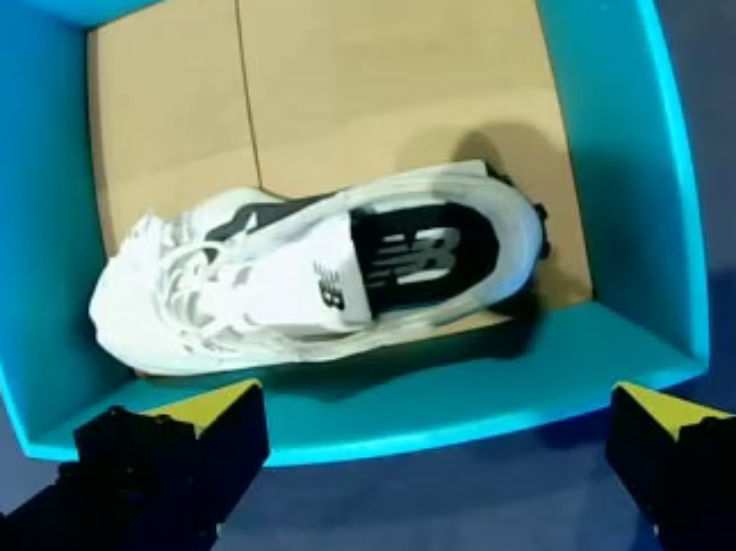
[request] Is the shoe at (258, 281) small enough across to fit a 5 cm opening?
(A) Yes
(B) No
[reply] (B) No
[request] Range to the shoe at (258, 281)?
(A) 6.3 cm
(B) 22.7 cm
(C) 12.0 cm
(D) 3.3 cm
[reply] (B) 22.7 cm
[request] How far is the shoe at (258, 281) from the insole at (420, 253)?
(A) 4.7 cm
(B) 1.3 cm
(C) 9.2 cm
(D) 2.5 cm
[reply] (C) 9.2 cm
